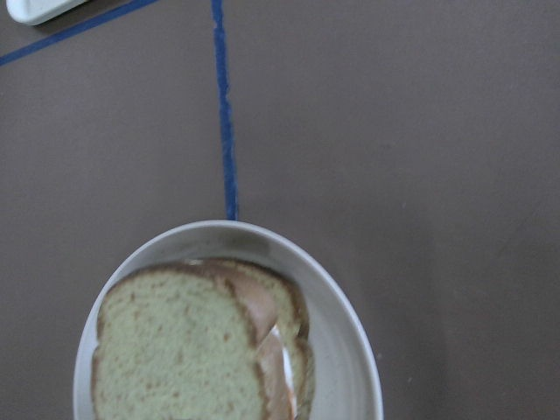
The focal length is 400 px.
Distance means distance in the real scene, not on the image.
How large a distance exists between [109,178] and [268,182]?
0.138m

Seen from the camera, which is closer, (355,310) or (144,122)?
(355,310)

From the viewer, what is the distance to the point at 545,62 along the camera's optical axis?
0.225 m

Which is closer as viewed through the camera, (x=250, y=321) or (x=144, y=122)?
(x=250, y=321)

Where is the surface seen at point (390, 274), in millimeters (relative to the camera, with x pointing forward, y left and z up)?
(237, -64, -38)

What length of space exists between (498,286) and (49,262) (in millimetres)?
329

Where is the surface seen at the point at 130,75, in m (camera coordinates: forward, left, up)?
(0.332, 0.123, 0.109)

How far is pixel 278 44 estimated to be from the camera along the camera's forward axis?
28.7cm

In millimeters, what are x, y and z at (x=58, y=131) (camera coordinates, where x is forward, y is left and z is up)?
(353, 195, 67)

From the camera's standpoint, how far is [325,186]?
0.259 meters

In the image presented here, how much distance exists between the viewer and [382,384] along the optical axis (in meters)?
0.229

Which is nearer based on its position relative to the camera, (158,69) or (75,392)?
(75,392)

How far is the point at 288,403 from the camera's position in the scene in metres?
0.201

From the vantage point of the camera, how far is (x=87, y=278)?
12.48 inches

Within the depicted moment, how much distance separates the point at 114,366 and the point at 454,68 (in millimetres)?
257

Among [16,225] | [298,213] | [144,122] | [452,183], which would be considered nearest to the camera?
[452,183]

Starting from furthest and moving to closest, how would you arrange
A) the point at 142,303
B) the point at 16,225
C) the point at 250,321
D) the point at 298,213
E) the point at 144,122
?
the point at 16,225
the point at 144,122
the point at 298,213
the point at 142,303
the point at 250,321

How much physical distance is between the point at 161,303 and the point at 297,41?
0.639 feet

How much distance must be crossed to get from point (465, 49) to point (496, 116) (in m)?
0.046

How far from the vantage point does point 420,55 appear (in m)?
0.250

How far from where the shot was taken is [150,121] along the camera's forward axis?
0.318 metres

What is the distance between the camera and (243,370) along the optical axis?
19.0 cm

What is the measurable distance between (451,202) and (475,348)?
80 millimetres
